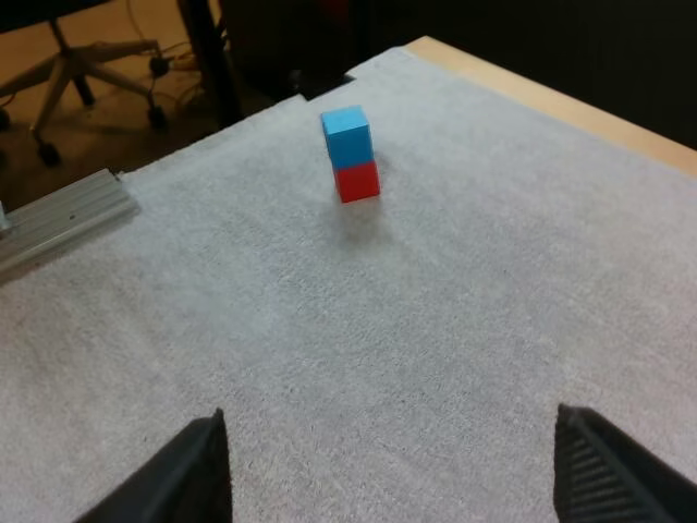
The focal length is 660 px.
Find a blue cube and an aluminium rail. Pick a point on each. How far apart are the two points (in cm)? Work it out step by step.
Blue cube: at (347, 133), depth ≈ 59.5 cm
Aluminium rail: at (65, 218), depth ≈ 66.7 cm
Gap in the image plane ≈ 29.1 cm
Depth gap = 66.7 - 59.5 = 7.2 cm
Total distance = sqrt(gap in the image plane^2 + depth gap^2) = sqrt(29.1^2 + 7.2^2) = 30.0 cm
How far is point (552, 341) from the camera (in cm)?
50.3
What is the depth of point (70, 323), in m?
0.570
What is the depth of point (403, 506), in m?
0.424
